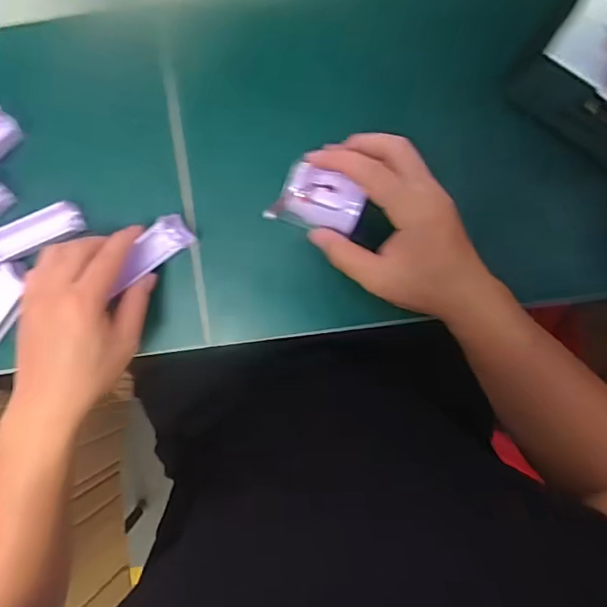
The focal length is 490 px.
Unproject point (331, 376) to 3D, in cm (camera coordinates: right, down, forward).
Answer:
(3.0, 8.4, 56.6)

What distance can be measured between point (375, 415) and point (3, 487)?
1.144 ft

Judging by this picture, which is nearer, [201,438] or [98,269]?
[98,269]

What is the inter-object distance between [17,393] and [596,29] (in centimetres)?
47.7

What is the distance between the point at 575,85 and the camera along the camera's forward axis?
1.200 feet

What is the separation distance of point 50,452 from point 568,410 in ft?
1.28

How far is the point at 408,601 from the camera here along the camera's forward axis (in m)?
0.48

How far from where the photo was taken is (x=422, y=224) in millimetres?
342

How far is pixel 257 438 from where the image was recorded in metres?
0.60

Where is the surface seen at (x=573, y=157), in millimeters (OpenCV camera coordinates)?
(227, -123, 432)

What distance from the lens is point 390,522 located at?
0.50 metres

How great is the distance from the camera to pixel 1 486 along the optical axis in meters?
0.34

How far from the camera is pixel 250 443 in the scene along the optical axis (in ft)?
1.98

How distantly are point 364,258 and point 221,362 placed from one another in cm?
31.2

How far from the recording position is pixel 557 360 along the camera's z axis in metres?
0.40

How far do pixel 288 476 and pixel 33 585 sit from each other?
291mm

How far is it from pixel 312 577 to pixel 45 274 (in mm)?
422

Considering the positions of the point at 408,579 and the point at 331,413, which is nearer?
the point at 408,579

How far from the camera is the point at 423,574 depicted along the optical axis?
1.548 feet

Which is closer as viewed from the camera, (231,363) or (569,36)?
(569,36)

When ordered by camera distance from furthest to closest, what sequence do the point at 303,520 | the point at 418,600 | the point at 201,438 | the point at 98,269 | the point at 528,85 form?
the point at 201,438 → the point at 303,520 → the point at 418,600 → the point at 528,85 → the point at 98,269

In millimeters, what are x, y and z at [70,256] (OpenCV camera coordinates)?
(-174, -35, 350)

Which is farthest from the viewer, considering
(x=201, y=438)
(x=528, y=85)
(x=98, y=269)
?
(x=201, y=438)
